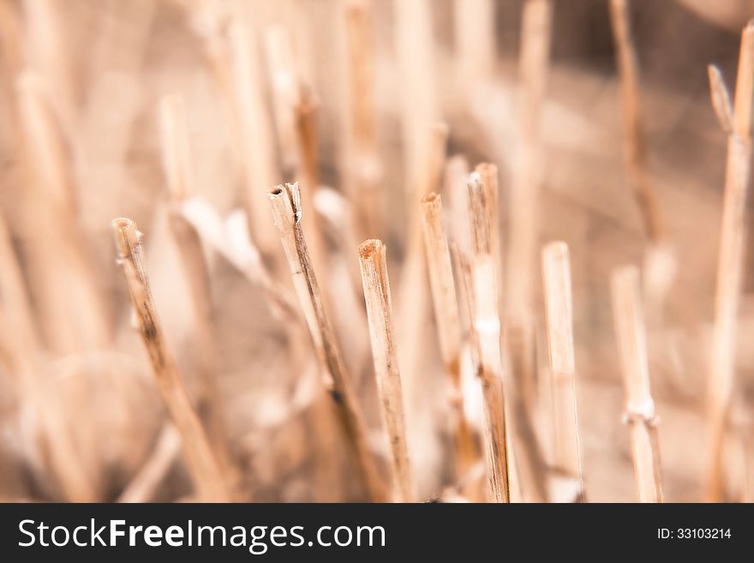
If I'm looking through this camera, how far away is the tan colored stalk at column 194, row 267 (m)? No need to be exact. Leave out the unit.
0.20
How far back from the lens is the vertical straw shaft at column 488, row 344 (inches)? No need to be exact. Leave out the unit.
6
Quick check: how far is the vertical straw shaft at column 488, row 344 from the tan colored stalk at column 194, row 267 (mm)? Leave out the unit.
74
